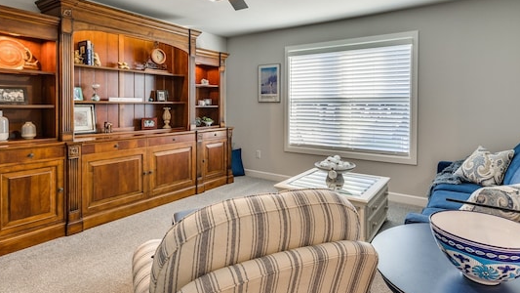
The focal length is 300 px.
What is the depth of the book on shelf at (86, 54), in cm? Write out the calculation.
Opposite edges: (85, 40), (88, 65)
Real size ≈ 28.3 cm
Size in the image = √((88 - 85)² + (65 - 40)²) = 25 px
Depth = focal length × real size / size in the image = 300 × 28.3 / 25 = 339.6 cm
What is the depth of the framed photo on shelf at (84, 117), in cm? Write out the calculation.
Opposite edges: (84, 104), (84, 133)
Real size ≈ 34.4 cm
Size in the image = 133 - 104 = 29 px
Depth = focal length × real size / size in the image = 300 × 34.4 / 29 = 355.9 cm
